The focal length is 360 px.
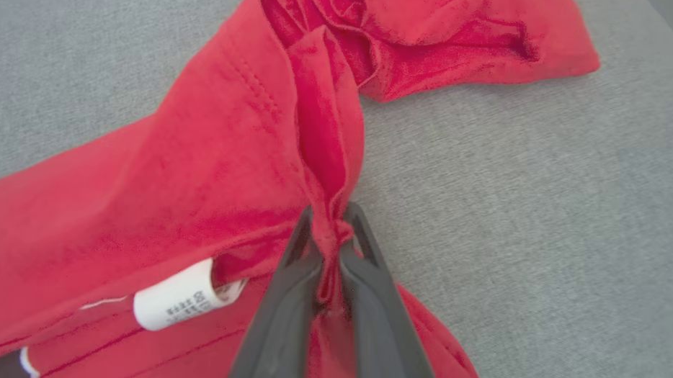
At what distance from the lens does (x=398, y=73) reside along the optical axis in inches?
6.65

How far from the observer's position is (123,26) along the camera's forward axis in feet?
0.69

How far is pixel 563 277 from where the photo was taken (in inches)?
6.08

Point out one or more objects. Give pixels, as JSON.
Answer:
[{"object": "garment", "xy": [207, 154]}]

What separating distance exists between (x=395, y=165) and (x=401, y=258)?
0.149 feet

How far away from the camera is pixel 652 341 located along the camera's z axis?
0.468ft

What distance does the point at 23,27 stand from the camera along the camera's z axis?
21.5cm

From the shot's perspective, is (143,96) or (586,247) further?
(143,96)

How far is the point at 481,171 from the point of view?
6.77 inches

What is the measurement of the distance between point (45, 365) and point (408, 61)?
20.7 centimetres

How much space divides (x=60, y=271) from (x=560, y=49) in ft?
0.83

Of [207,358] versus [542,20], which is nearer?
[207,358]

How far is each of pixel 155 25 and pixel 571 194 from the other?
24.4 centimetres

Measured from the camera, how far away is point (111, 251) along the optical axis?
152 mm

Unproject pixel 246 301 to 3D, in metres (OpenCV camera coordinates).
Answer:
(-0.037, 0.046, 0.143)

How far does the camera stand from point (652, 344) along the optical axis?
0.14 metres

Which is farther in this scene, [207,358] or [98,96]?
[98,96]

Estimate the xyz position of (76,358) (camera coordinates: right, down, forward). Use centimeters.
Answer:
(-10.9, 7.1, 14.3)
